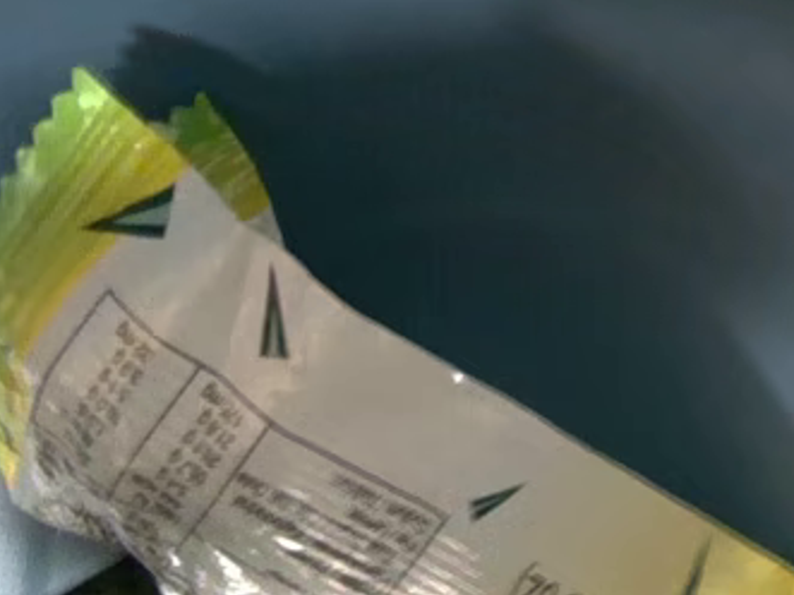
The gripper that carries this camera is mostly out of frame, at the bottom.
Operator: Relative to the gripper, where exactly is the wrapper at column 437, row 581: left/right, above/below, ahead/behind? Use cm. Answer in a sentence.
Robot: The displacement from the fingertips to the wrapper in the end-effector frame is 0.6 cm to the left, 1.4 cm up and 1.3 cm back.
